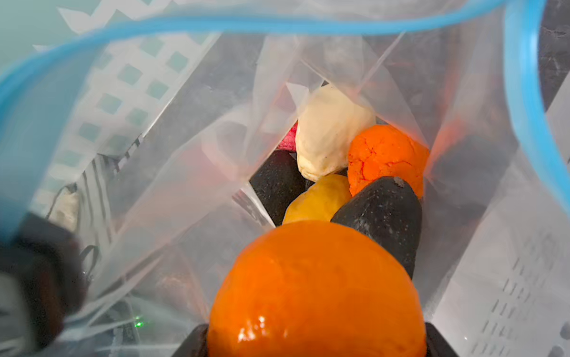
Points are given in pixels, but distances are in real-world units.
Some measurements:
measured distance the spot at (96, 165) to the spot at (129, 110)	11.1 cm
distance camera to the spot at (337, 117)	25.5 cm
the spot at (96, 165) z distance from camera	60.7 cm
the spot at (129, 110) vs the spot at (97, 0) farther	the spot at (129, 110)
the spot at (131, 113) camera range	59.5 cm
